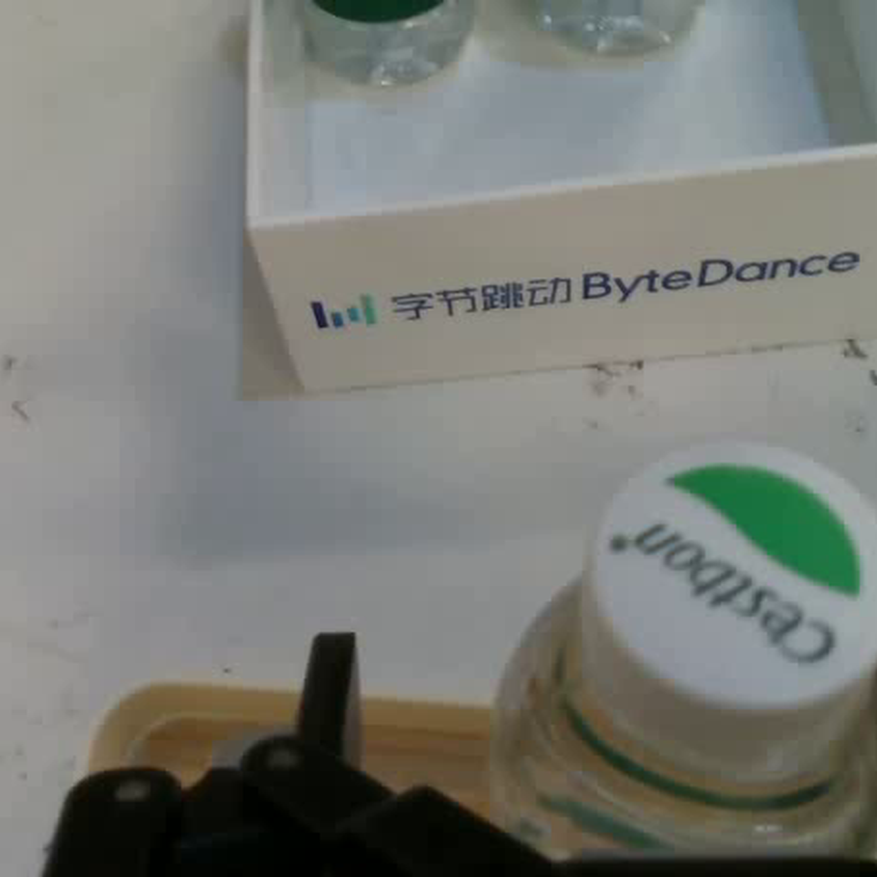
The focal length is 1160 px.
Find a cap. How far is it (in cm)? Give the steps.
Location: (741, 583)
Edge pixels: (687, 753), (790, 454)
Span in pixels = √((790 - 687)² + (753 - 454)²) = 316 px
Real span ≈ 3.4 cm
Distance from the camera = focal length · real span / span in pixels = 1160 · 3.4 / 316 = 12.5 cm
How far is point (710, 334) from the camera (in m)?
0.347
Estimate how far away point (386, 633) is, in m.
0.327
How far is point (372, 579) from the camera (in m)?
0.336
